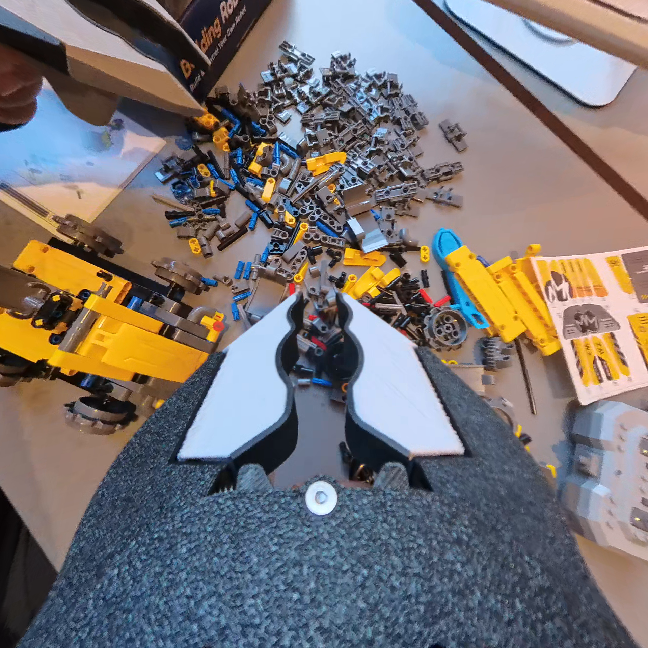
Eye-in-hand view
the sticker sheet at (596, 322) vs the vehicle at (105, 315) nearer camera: vehicle
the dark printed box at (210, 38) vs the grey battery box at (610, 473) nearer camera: grey battery box
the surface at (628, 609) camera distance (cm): 20.9
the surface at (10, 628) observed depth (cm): 24.1
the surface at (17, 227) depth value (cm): 23.0
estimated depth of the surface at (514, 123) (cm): 29.1
